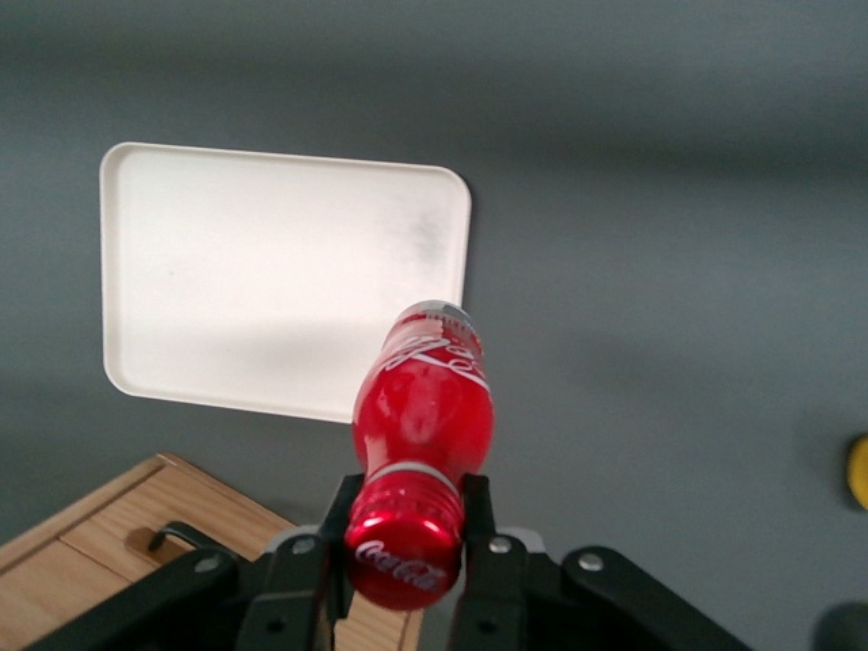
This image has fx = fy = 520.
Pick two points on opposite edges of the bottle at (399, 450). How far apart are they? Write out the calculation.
Real span ≈ 4.2 cm
Endpoints: (353, 439), (478, 471)
Span in the image = sqrt((478 - 353)^2 + (471 - 439)^2) = 129 px
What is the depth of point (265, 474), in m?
0.573
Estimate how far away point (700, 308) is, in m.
0.508
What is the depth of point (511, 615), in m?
0.080
